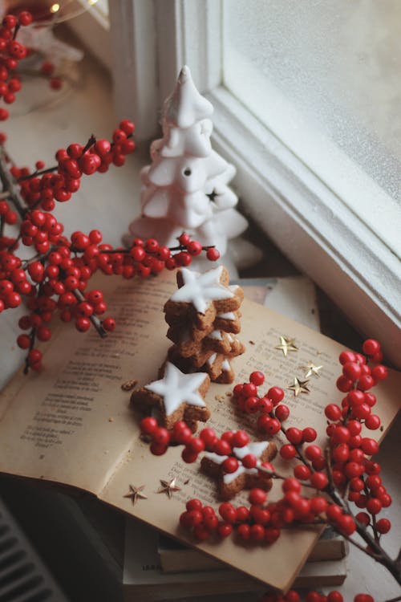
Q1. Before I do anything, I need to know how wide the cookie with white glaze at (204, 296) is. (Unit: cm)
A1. about 5.2 cm

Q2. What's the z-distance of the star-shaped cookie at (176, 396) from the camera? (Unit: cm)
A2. about 74.9 cm

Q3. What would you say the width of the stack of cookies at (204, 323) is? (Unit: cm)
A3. about 4.8 cm

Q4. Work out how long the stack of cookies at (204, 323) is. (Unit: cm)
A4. about 7.3 cm

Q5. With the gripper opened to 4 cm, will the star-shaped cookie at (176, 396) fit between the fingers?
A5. nope

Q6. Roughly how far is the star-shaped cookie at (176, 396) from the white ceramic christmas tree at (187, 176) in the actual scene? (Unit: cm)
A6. about 16.8 cm

